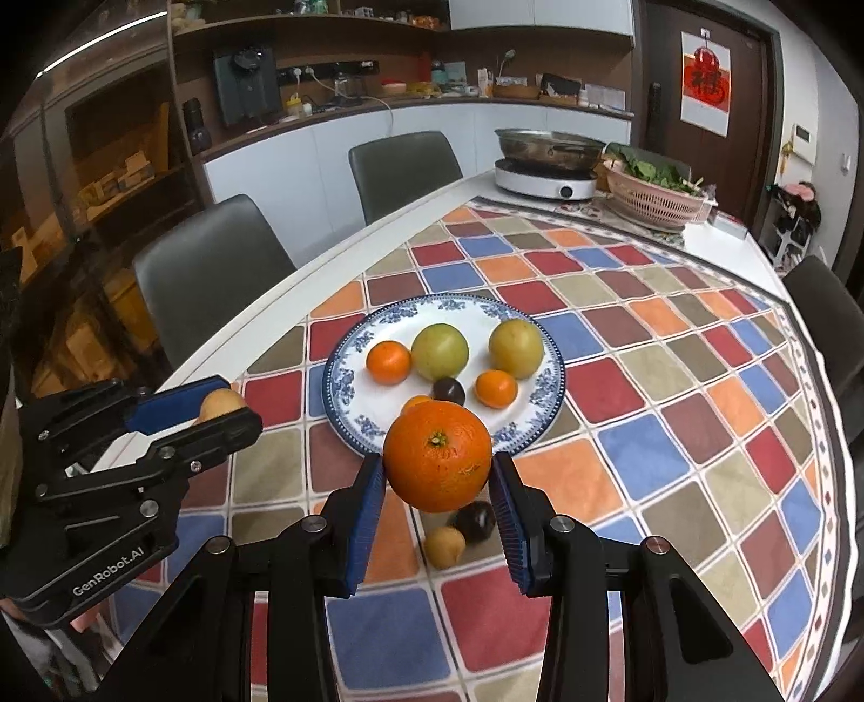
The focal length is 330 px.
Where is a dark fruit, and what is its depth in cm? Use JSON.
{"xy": [448, 388], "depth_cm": 26.1}
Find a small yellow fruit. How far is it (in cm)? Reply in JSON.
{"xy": [445, 542], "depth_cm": 18.1}
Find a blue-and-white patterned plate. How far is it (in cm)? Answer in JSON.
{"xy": [361, 408], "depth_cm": 27.5}
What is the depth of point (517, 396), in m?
0.28
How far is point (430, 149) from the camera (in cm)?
82.8
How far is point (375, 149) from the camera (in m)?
0.73
